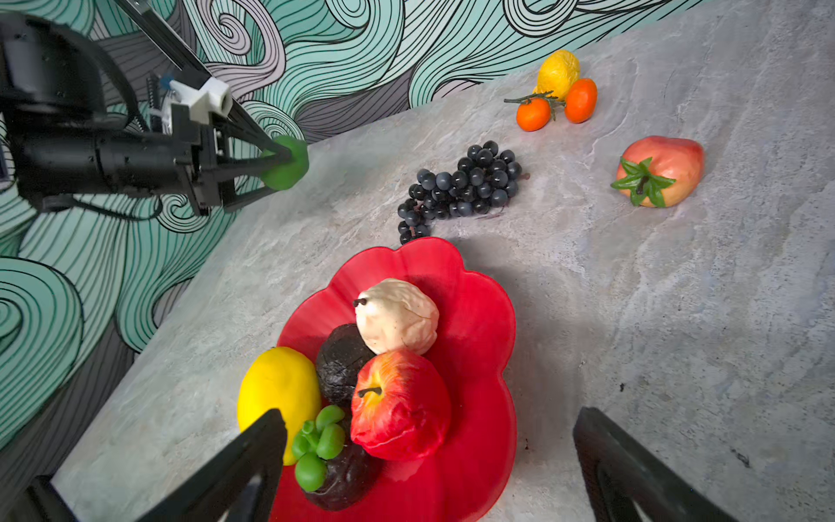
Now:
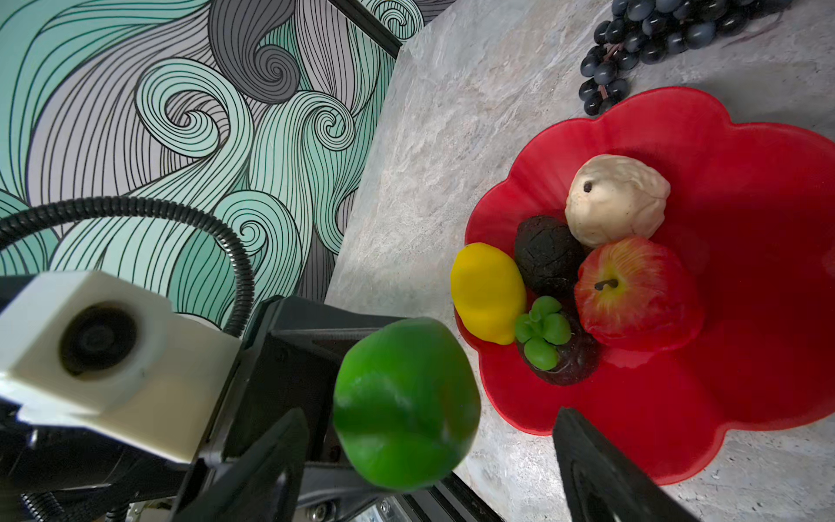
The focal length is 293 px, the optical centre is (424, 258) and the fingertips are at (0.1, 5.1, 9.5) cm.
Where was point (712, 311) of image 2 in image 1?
[458, 417]
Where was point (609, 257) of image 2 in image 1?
[377, 366]
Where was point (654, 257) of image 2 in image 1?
[407, 367]
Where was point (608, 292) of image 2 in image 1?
[373, 399]
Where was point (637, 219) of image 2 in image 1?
[406, 334]
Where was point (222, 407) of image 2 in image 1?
out of view
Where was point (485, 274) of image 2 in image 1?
[278, 380]
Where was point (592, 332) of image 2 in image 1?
[356, 441]
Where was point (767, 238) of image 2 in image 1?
[485, 355]
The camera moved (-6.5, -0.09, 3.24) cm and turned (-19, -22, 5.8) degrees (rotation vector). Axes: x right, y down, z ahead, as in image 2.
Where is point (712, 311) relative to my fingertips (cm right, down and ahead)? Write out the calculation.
Match in image 1: (458, 417)
Lens distortion: small
Without the rotation = (458, 417) rotated by (19, 22, -5.8) degrees = (585, 308)
Parallax in x = 585 − 712 = -127 px
Pixels from centre = 585 − 424 = 161 px
Depth = (focal length × move right − pixels from centre × move ahead) / parallax = (293 × (-6.5) − 161 × 3.24) / (-127) = (-1904.5 − 521.64) / (-127) = -2426.14 / (-127) = 19.1 cm
Right of the camera ≈ 18.8 cm
Down from the camera ≈ 3.2 cm
From the fingertips = (right, down, depth) − fingertips = (18.8, 3.2, 19.1) − (0.1, 5.1, 9.5) = (18.7, -1.9, 9.6) cm
If I closed now, would that point be between the fingertips? no
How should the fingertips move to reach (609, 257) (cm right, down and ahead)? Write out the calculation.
Match in image 1: (377, 366)
Lens distortion: small
Without the rotation = (377, 366) rotated by (19, 22, -5.8) degrees = (497, 263)
Parallax in x = 497 − 609 = -112 px
Pixels from centre = 497 − 424 = 73 px
Depth = (focal length × move right − pixels from centre × move ahead) / parallax = (293 × (-6.5) − 73 × 3.24) / (-112) = (-1904.5 − 236.52) / (-112) = -2141.02 / (-112) = 19.1 cm
Right of the camera = (x − centre x) × depth / focal length = (609 − 424) × 19.1 / 293 = 12.1 cm
Down from the camera = (y − centre y) × depth / focal length = (257 − 258) × 19.1 / 293 = -0.1 cm
From the fingertips = (right, down, depth) − fingertips = (12.1, -0.1, 19.1) − (0.1, 5.1, 9.5) = (12.0, -5.2, 9.6) cm
If I closed now, would that point be between the fingertips? no
